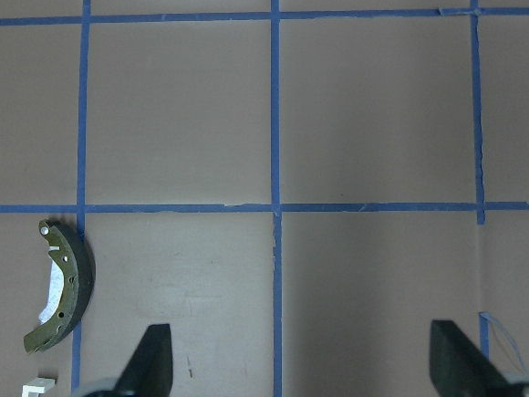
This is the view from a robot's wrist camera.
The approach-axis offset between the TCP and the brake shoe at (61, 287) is 33 cm.
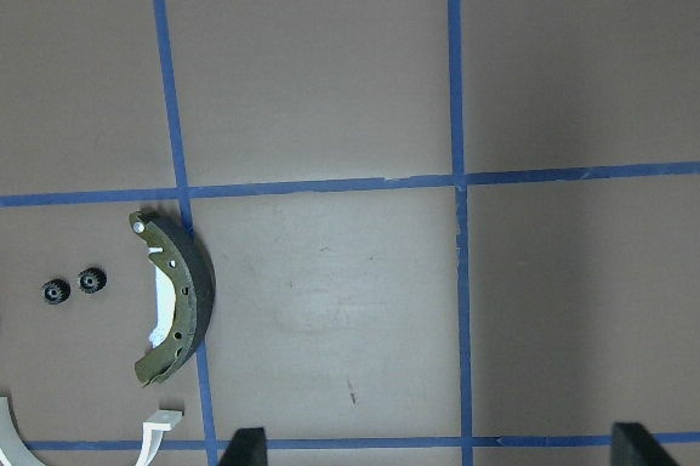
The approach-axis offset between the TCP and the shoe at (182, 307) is 32 cm.
